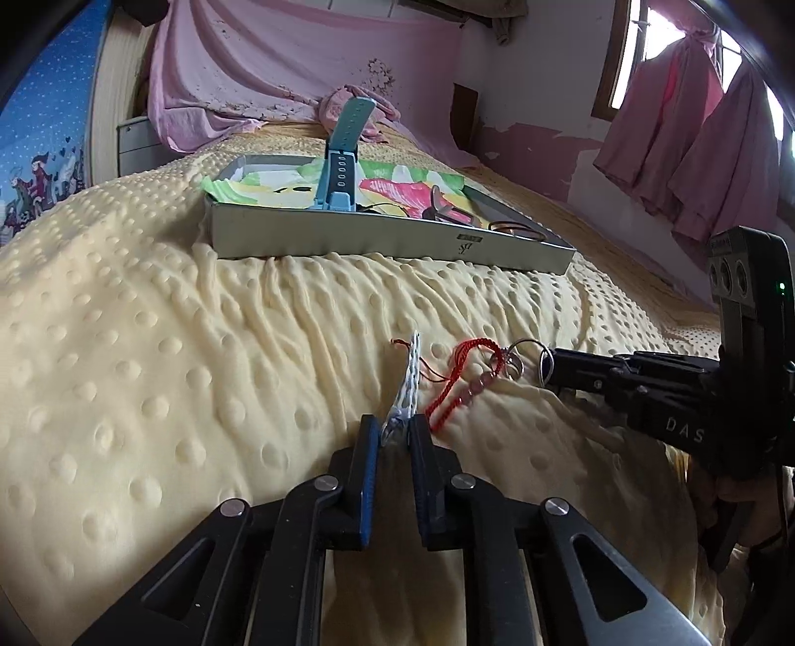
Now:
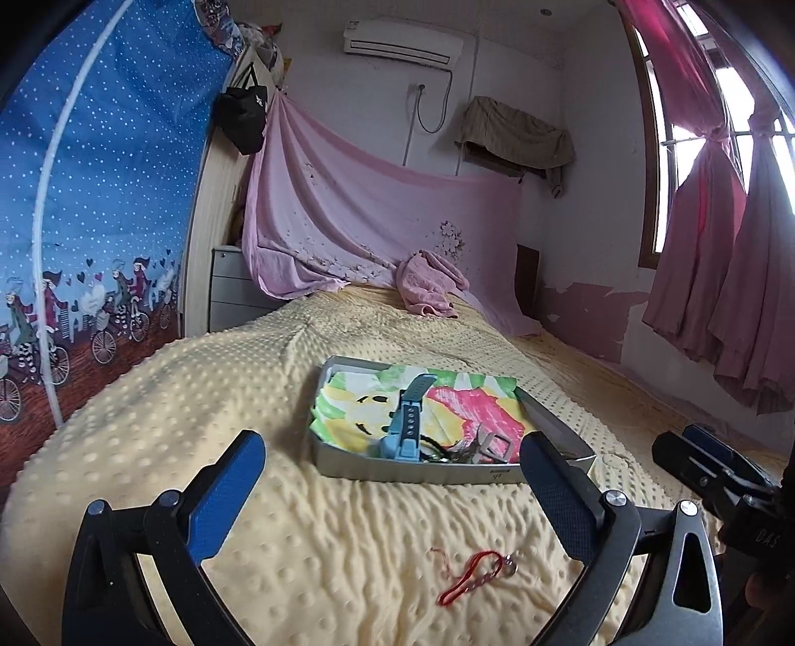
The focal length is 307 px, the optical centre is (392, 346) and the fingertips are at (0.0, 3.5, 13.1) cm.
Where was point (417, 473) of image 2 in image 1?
[356, 239]
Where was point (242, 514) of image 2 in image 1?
[97, 324]
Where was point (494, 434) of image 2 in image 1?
[450, 209]
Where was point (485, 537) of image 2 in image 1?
[468, 321]
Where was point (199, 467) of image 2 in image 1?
[49, 281]
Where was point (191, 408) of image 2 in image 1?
[61, 228]
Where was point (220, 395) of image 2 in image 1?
[101, 211]
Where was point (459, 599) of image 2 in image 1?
[452, 417]
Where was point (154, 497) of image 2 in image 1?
out of view
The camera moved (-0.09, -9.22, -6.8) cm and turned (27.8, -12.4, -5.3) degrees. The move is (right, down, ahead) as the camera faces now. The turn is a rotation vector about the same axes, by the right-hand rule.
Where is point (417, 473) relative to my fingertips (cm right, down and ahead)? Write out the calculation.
In image 1: (356, 239)
Lens distortion: too large to triangulate
Depth ≈ 26.6 cm
Right of the camera ≈ 2.2 cm
Down from the camera ≈ 11.7 cm
From the fingertips = (right, down, depth) − fingertips = (2.2, 11.7, 26.6) − (0.0, 3.5, 13.1) = (2.2, 8.2, 13.5) cm
Would the fingertips close on that exact spot? no
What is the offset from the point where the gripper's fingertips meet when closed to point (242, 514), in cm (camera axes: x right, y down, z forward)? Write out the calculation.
In image 1: (97, 324)
Lens distortion: too large to triangulate
Depth ≈ 17.5 cm
Right of the camera ≈ -10.7 cm
Down from the camera ≈ 12.0 cm
From the fingertips = (right, down, depth) − fingertips = (-10.7, 12.0, 17.5) − (0.0, 3.5, 13.1) = (-10.7, 8.5, 4.4) cm
Would the fingertips close on that exact spot? no
